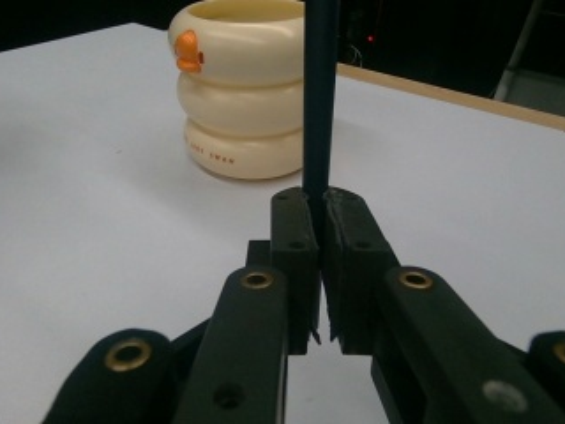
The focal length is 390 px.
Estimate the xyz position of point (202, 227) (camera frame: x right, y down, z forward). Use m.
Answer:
(-0.047, 0.009, 0.225)

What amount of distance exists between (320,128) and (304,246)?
2.8 centimetres

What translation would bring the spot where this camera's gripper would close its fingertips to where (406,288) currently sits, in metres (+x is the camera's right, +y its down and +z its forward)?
(0.010, 0.006, -0.052)

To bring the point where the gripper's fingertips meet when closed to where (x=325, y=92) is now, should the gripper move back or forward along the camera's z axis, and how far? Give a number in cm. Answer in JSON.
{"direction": "back", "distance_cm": 3.2}

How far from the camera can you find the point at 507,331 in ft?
0.56

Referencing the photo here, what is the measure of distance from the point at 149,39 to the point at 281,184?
399 mm

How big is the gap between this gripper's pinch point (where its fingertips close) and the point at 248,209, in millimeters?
130

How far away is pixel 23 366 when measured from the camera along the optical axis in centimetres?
15.6

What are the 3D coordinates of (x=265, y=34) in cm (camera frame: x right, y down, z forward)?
(-0.9, -9.4, 20.2)

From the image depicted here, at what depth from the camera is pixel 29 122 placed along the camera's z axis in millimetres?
329

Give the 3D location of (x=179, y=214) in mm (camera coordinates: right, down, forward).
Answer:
(-63, 2, 233)

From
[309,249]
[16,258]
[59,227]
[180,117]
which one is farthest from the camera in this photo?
[180,117]

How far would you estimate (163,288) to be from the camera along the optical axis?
7.41 inches

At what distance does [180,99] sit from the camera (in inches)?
9.59

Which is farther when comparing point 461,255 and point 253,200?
point 253,200

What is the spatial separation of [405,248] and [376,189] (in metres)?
0.06

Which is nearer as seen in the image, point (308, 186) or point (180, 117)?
point (308, 186)

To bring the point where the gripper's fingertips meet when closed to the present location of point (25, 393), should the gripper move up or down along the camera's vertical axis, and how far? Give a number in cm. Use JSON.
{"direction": "down", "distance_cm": 6.3}

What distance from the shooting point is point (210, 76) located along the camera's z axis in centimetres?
21.5

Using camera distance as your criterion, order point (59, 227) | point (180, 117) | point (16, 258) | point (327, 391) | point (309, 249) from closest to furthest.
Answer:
point (309, 249) < point (327, 391) < point (16, 258) < point (59, 227) < point (180, 117)

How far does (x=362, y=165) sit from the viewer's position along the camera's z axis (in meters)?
0.28

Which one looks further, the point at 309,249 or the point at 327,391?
the point at 327,391

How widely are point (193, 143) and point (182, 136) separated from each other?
0.208 feet

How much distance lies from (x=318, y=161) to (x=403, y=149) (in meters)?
0.24

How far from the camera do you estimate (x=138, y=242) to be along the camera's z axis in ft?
0.70

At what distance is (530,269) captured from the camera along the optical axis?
0.20m

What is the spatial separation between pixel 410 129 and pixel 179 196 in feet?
0.67
